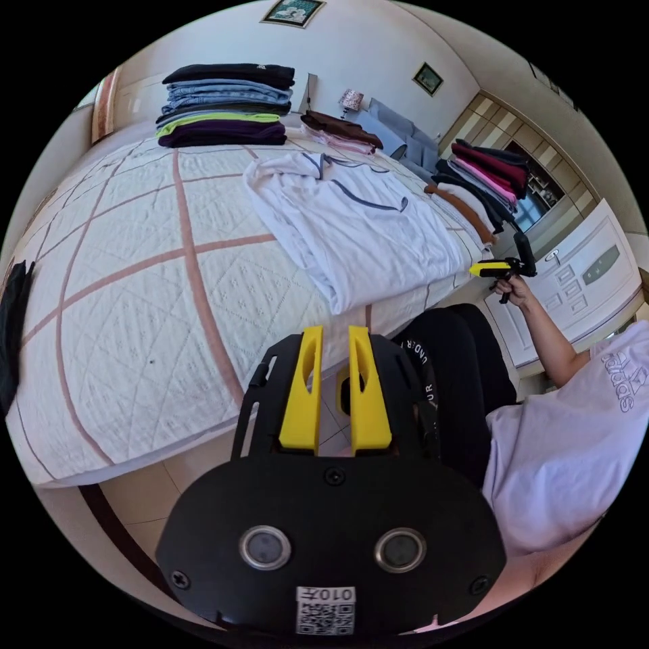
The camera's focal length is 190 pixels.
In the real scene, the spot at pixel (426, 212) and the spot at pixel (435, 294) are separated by 24 centimeters, point to point.
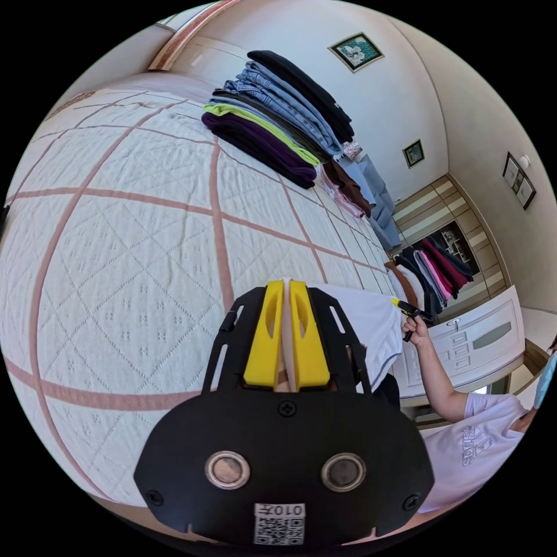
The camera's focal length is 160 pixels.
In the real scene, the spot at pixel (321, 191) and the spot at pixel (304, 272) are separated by 52 centimeters, point to point.
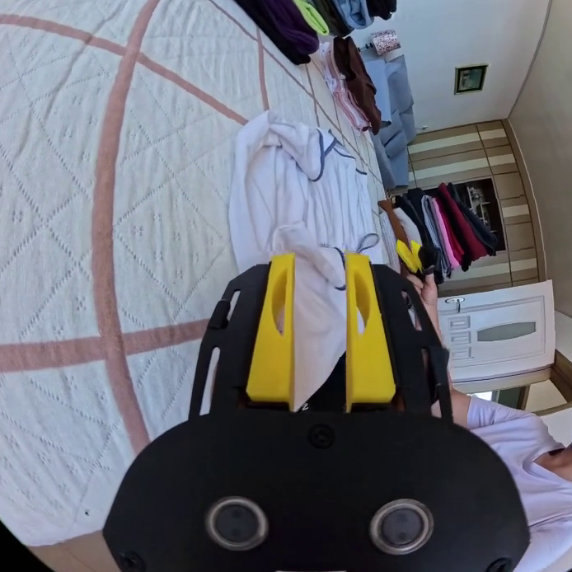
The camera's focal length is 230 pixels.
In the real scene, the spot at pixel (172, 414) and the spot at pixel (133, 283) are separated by 9 centimeters, point to point.
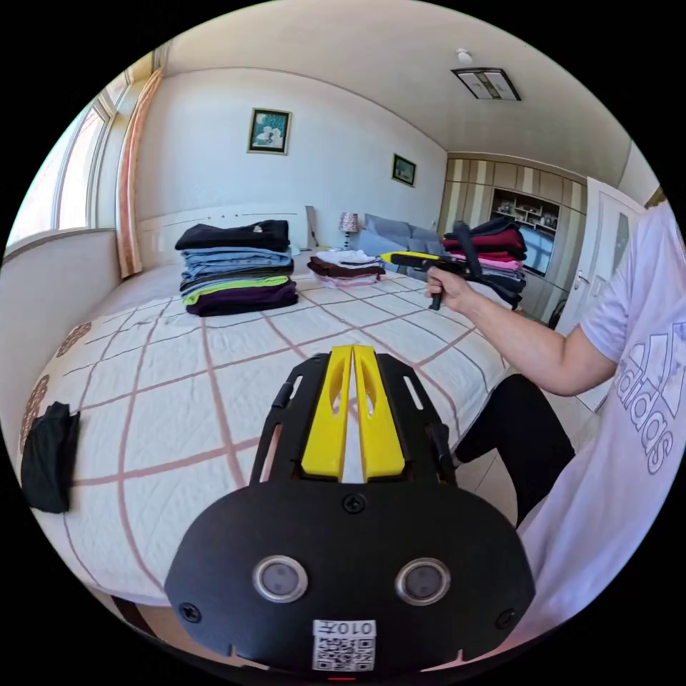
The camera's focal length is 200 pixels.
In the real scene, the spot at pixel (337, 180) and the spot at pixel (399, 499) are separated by 309 centimeters, point to point.
